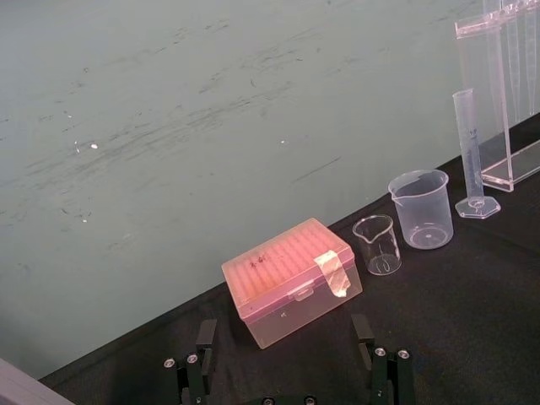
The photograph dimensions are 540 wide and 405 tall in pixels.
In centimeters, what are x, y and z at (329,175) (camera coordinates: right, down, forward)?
(12.0, -5.7, 71.1)

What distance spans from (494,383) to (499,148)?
0.264m

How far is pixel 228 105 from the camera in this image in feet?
2.006

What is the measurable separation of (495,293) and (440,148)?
59.6 centimetres

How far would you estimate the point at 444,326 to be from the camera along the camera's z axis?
256 millimetres

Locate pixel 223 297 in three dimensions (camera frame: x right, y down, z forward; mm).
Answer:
(-68, 129, 456)

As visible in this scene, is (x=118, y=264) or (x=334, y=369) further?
(x=118, y=264)

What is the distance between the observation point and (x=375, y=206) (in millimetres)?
471

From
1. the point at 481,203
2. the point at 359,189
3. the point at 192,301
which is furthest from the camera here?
the point at 359,189

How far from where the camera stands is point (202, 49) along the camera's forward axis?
572 mm

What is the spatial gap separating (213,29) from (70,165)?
338 mm

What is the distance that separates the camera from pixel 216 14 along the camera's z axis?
1.845 ft

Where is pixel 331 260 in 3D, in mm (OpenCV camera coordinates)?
(55, 54, 316)

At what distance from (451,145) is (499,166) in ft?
1.534

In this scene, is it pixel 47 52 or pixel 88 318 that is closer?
pixel 47 52

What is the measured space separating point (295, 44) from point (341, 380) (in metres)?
0.557

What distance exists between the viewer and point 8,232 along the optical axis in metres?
0.579

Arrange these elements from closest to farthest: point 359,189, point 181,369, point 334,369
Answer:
point 181,369, point 334,369, point 359,189

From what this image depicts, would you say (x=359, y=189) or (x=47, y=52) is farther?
(x=359, y=189)

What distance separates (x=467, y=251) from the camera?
0.312m

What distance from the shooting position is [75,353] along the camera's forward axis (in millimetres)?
684

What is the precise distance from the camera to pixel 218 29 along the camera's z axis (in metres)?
0.570

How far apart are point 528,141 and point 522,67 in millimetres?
132
